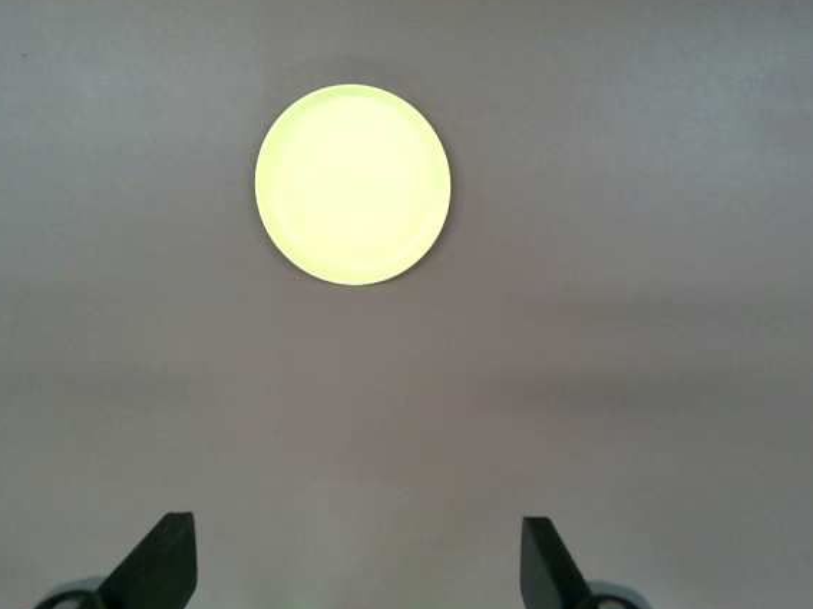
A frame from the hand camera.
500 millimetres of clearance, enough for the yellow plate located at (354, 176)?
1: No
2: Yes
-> 2
